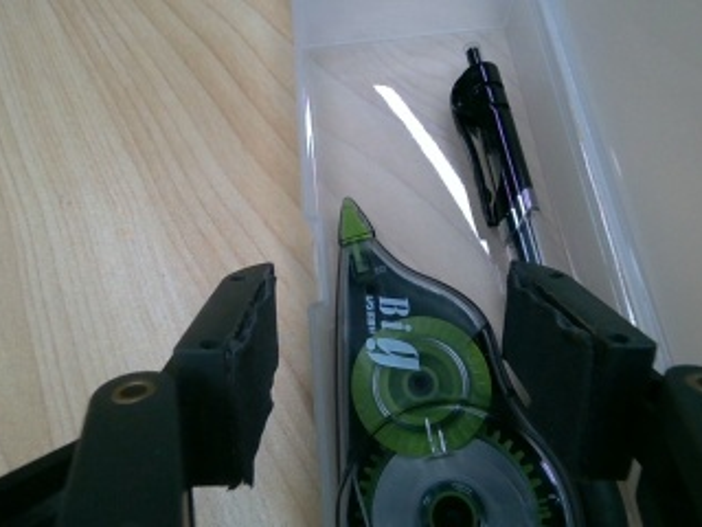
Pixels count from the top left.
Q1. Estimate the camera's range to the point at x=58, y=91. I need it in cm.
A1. Looks like 16.0 centimeters.

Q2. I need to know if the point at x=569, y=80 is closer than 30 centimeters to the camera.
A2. yes

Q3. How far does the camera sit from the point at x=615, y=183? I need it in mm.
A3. It's 137 millimeters away.

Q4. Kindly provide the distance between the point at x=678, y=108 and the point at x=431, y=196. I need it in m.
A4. Around 0.082 meters, point to point.

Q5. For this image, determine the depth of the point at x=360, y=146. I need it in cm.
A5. Around 14.6 centimeters.

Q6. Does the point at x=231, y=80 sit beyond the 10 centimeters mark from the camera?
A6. yes

